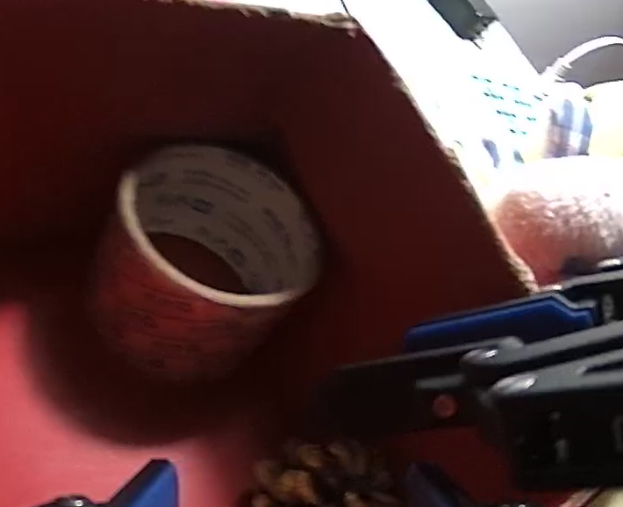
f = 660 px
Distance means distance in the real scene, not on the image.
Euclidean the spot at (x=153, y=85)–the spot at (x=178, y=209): 8 centimetres
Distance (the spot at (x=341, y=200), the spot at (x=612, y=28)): 94 centimetres
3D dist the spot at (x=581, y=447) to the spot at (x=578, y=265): 19 centimetres
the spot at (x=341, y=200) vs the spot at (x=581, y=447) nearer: the spot at (x=581, y=447)
